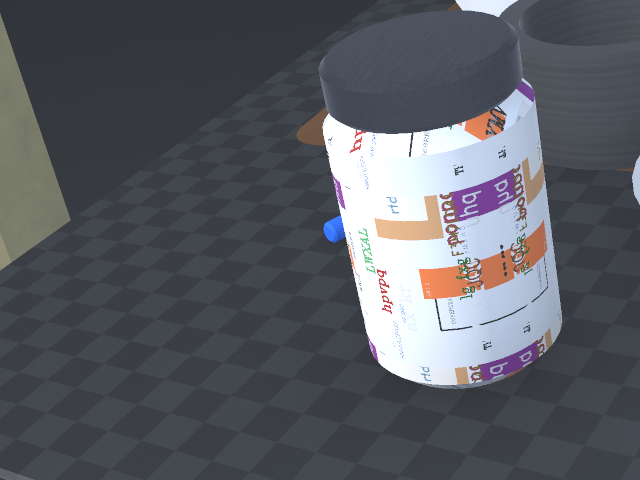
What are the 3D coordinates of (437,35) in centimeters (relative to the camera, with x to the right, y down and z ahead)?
(3.3, -5.8, 34.1)

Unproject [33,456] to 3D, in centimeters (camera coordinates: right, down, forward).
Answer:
(-9.1, 6.8, 37.9)

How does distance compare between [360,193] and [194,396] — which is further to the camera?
[194,396]

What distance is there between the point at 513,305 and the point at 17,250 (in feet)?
4.579

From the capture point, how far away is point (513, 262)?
0.342 meters

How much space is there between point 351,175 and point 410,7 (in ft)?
1.219

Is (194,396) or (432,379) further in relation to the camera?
(194,396)

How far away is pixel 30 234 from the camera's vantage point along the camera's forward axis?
1676 millimetres

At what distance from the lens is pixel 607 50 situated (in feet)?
1.467

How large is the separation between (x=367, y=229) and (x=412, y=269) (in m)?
0.017

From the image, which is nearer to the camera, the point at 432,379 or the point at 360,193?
the point at 360,193

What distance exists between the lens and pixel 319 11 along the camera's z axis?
8.838ft

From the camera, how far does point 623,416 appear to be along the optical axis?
1.111 feet

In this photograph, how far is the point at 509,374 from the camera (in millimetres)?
360

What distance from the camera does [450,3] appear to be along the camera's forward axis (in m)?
0.679

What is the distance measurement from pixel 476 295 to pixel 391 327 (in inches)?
1.17

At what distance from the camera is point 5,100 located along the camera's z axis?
1.611 m

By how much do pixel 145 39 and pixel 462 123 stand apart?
2.526 m

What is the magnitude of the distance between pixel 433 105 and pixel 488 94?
0.016 metres

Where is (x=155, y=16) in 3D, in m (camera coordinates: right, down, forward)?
(-0.400, -0.544, 2.917)

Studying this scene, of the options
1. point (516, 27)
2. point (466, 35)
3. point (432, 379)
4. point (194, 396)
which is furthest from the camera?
point (516, 27)

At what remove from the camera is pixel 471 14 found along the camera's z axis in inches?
13.79

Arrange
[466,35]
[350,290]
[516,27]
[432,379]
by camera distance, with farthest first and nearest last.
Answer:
[516,27] > [350,290] > [432,379] > [466,35]
